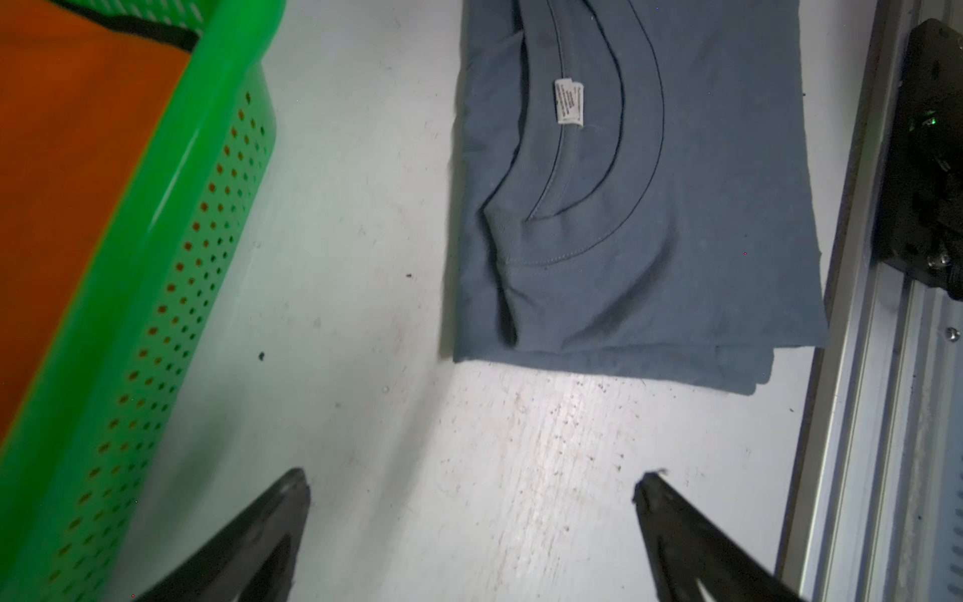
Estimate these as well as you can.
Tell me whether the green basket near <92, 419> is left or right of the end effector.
Left
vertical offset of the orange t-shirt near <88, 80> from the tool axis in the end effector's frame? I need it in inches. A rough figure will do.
4 in up
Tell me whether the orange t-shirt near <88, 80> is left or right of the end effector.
Left
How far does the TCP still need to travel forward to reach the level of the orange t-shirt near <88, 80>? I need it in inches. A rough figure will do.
Around 4 in
